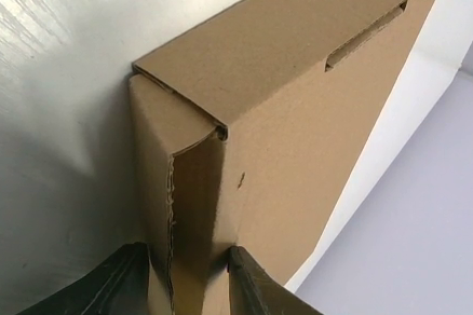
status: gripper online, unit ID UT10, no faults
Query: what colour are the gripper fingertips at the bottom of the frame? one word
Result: Black
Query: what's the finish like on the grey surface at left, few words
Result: Shiny with soft, blurry reflections
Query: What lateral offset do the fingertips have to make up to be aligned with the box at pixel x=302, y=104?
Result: right: 1.3 inches
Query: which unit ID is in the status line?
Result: The unit ID is UT10.
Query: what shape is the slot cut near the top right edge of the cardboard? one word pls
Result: Rectangular
